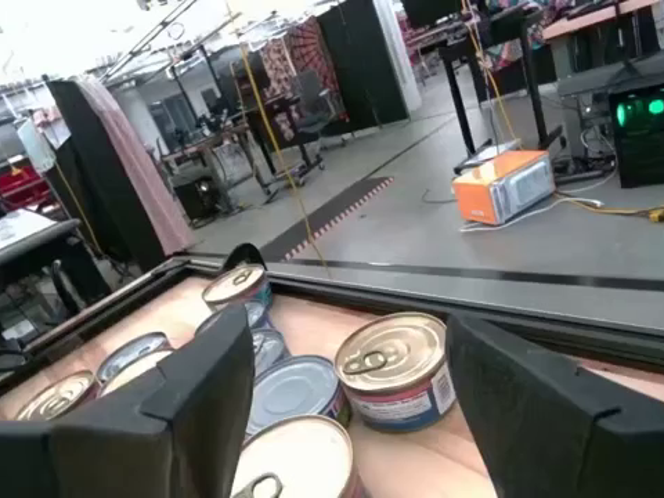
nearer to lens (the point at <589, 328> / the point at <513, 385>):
The point at <513, 385>
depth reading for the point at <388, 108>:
592.2 centimetres
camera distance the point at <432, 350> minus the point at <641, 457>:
25.8 centimetres
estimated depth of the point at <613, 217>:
217.8 centimetres
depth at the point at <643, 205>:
217.3 centimetres
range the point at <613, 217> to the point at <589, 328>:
219.1 centimetres
